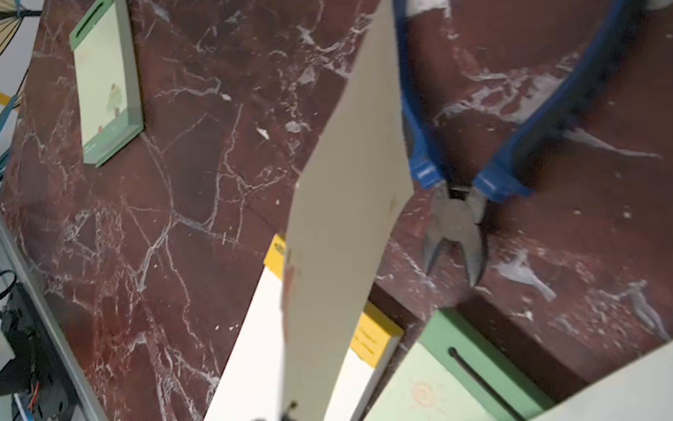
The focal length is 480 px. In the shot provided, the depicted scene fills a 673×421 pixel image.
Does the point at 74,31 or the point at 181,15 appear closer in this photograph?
the point at 181,15

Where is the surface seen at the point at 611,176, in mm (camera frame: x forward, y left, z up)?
(214, -110, 14)

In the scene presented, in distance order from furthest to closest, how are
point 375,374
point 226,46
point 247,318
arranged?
point 226,46
point 247,318
point 375,374

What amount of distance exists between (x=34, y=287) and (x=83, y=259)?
0.12 meters

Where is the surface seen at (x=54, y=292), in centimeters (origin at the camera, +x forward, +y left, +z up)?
(52.2, 32.3, -8.8)

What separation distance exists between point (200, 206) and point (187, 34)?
138mm

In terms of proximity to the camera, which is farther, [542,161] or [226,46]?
[226,46]

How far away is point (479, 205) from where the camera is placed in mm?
227

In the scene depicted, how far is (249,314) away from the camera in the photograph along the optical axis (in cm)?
31.7

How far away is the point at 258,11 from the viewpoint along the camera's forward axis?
13.29 inches

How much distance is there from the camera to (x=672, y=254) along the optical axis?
20.4 centimetres

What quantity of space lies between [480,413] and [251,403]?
14.9 centimetres

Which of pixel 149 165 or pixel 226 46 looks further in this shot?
pixel 149 165

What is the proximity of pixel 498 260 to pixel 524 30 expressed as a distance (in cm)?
10.0

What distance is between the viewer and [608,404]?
0.20 meters

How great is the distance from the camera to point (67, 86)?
1.730 feet

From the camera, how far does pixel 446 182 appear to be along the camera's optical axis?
0.778 ft

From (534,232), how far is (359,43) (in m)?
0.14

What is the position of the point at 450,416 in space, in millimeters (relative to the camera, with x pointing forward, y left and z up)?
(235, -49, -85)

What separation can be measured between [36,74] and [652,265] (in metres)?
0.67

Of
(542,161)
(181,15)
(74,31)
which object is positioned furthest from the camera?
(74,31)

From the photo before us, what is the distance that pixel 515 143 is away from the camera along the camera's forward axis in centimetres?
21.6

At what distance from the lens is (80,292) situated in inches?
19.03
